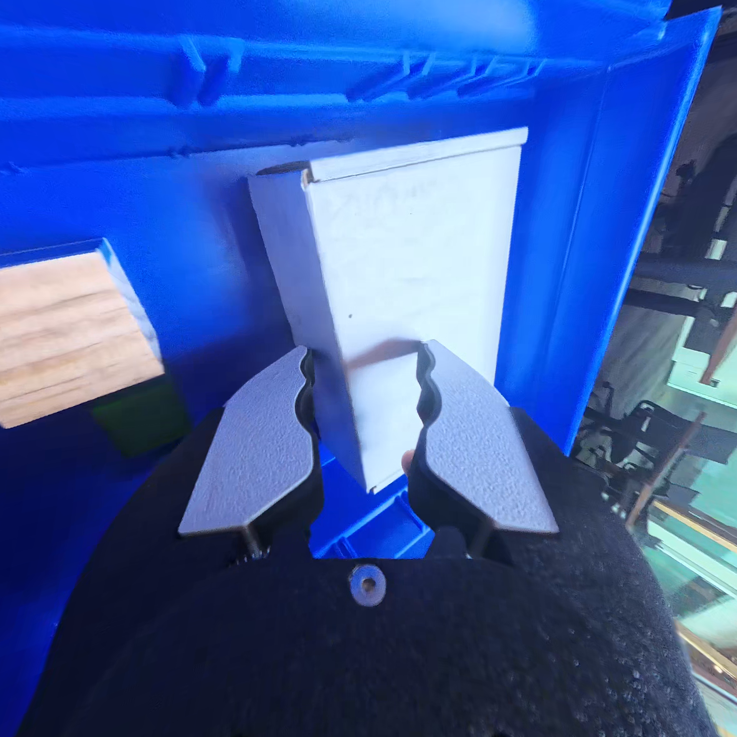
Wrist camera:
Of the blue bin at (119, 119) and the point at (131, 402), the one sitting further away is the point at (131, 402).
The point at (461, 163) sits 11.4 centimeters from the camera.
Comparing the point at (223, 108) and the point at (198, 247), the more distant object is the point at (198, 247).
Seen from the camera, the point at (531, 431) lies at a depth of 8.4 centimeters.
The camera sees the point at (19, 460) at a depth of 11.9 centimeters.
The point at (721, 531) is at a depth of 351.7 centimeters.
